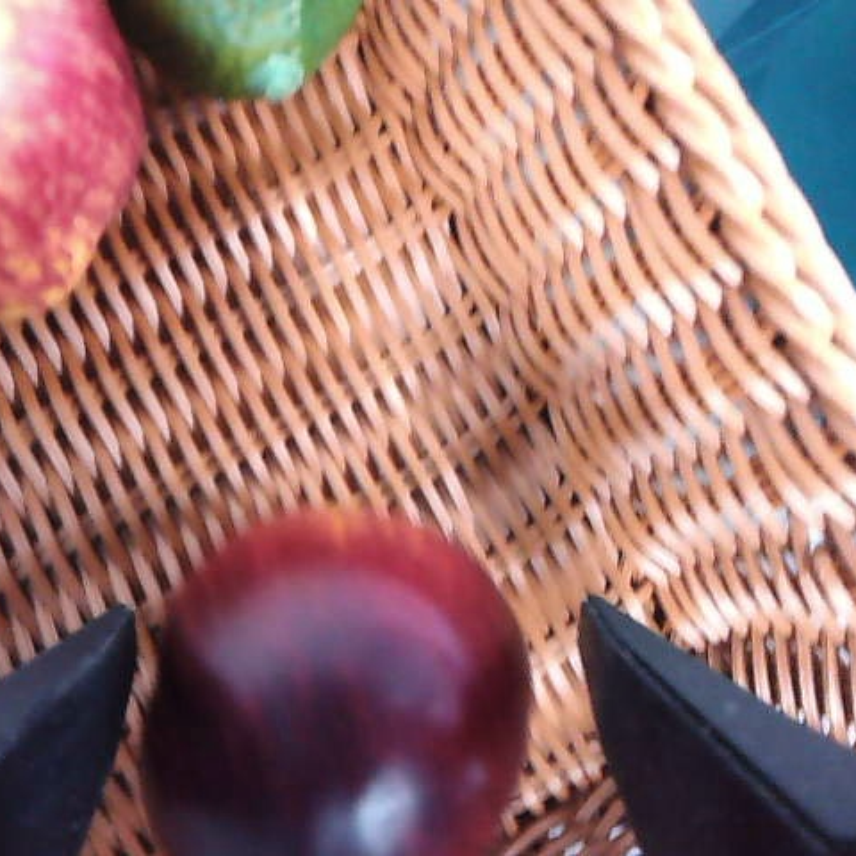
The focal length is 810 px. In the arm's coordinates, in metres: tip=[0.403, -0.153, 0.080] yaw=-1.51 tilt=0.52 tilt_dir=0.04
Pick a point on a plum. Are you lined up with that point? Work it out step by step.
Plum: at (334, 689)
Where the gripper would land: (367, 623)
Offset right in the image ≈ -0.005 m
Offset up in the image ≈ -0.007 m
Image right, in the arm's axes = (cos(yaw), sin(yaw)) = (cos(-1.51), sin(-1.51)) = (0.061, -0.998)
Image up, in the arm's axes = (-sin(yaw), cos(yaw)) = (0.998, 0.061)
Move = offset right × image right + offset up × image up = -0.005 × (0.061, -0.998) + (-0.007) × (0.998, 0.061) = (-0.007, 0.005) m
Goal = tip + move = (0.403, -0.153) + (-0.007, 0.005) = (0.396, -0.148) m
Length of the move = √((-0.007)² + 0.005²) = 0.009 m
Lined up (within 0.02 m)? 0.009 < 0.02, so yes
